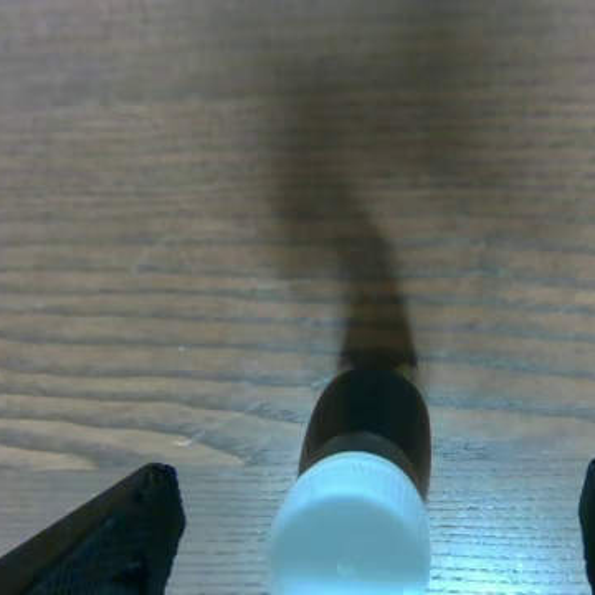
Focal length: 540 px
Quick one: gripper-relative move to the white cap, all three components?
Left by 0.002m, down by 0.004m, back by 0.006m
